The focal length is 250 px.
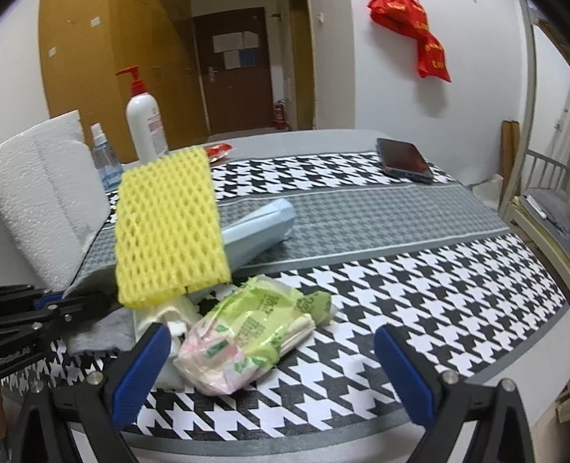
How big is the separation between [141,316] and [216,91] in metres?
3.902

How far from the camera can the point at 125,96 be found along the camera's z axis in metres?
1.056

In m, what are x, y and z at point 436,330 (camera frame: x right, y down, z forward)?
(0.102, 0.063, 0.131)

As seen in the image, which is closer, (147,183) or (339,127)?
(147,183)

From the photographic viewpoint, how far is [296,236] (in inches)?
8.54

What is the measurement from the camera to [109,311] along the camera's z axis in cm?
13.7

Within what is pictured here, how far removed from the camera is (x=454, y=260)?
0.593 ft

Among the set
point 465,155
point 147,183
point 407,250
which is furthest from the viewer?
point 465,155

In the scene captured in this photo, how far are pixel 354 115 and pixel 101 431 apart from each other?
1.431 m

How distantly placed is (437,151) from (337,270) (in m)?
1.630

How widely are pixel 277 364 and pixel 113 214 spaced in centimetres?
30.3

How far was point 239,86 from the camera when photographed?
321.6 cm

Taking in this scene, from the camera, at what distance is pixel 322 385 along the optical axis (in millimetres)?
112

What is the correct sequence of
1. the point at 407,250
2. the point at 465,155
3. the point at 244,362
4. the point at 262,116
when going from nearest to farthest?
the point at 244,362 → the point at 407,250 → the point at 465,155 → the point at 262,116

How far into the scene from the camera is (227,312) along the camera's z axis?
12.1 cm

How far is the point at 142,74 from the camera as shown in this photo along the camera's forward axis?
1235 mm

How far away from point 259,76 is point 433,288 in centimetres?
387.3

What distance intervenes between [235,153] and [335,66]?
133.6 centimetres

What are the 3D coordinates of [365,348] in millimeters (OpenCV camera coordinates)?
(49, 69, 128)

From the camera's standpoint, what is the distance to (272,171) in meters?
0.335

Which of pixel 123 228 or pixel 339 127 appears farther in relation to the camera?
pixel 339 127

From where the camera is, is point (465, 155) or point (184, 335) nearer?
point (184, 335)

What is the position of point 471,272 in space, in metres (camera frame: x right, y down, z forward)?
(0.166, 0.031, 0.168)
